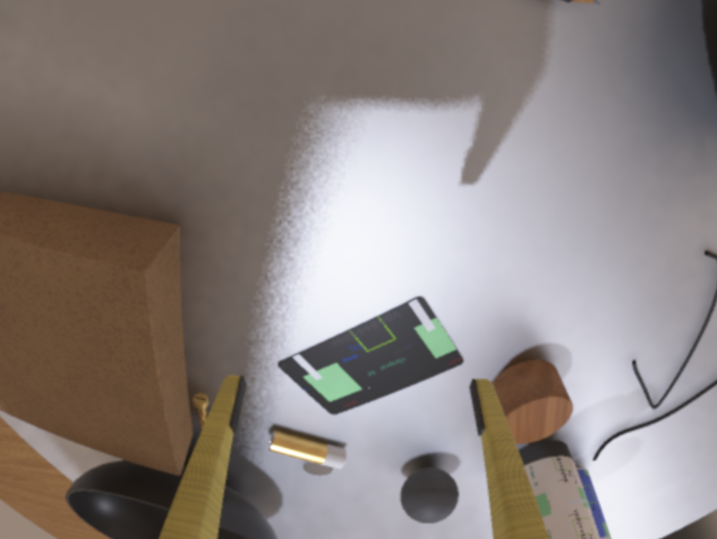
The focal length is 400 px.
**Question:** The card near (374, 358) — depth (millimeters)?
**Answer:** 202mm

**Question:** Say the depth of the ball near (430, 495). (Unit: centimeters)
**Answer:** 23.7cm

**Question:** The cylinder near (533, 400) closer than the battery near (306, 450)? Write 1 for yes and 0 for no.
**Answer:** 1

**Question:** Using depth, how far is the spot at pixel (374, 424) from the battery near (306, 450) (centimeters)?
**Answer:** 4.6cm

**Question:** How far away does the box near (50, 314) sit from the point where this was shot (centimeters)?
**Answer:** 14.2cm

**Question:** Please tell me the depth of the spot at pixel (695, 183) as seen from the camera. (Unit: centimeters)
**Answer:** 14.7cm

